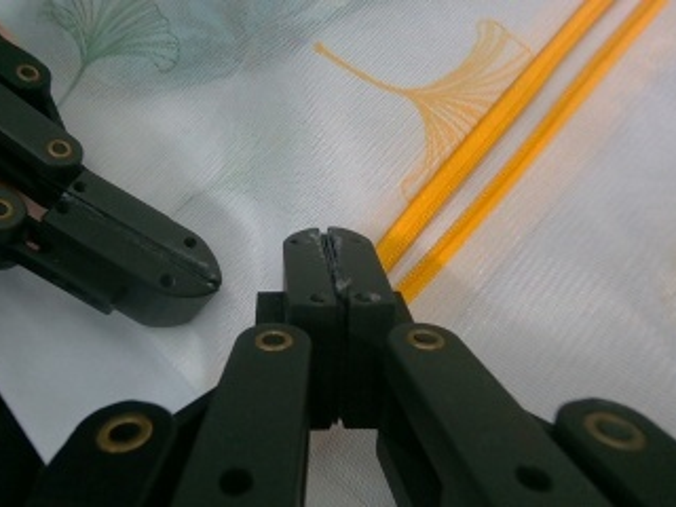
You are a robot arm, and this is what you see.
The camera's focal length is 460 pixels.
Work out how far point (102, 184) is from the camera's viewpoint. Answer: approx. 10.1 cm
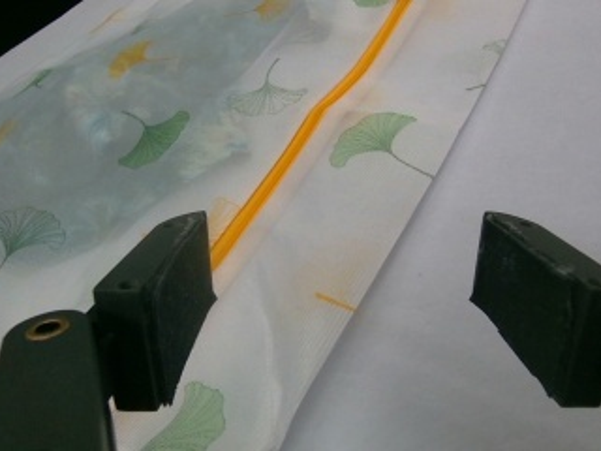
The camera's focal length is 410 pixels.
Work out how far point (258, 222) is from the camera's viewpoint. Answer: approx. 21.7 cm
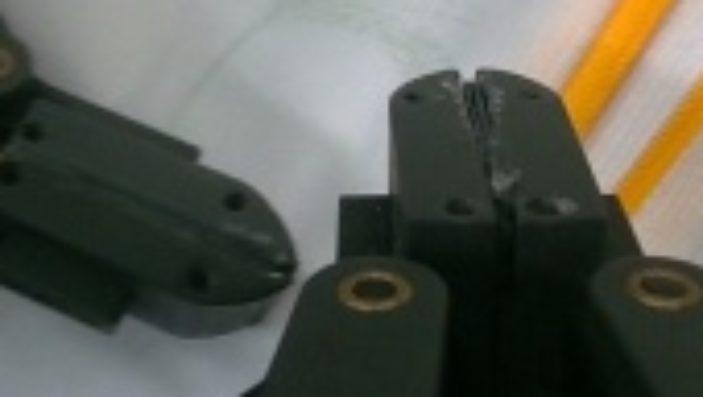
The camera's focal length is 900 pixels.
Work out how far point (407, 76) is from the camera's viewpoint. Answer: approx. 13.7 cm
